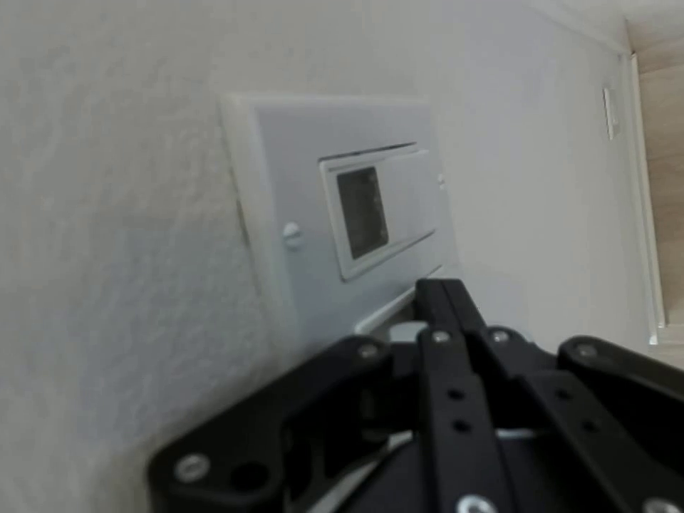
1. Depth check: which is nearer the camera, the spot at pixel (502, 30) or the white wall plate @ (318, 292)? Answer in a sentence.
From the camera's viewpoint, the closer of the spot at pixel (502, 30) and the white wall plate @ (318, 292) is the white wall plate @ (318, 292).
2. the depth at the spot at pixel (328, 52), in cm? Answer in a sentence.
The spot at pixel (328, 52) is at a depth of 15.5 cm.
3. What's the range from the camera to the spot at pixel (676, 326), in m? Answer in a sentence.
The camera sees the spot at pixel (676, 326) at a depth of 1.168 m.
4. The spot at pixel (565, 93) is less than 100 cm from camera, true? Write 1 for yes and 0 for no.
1
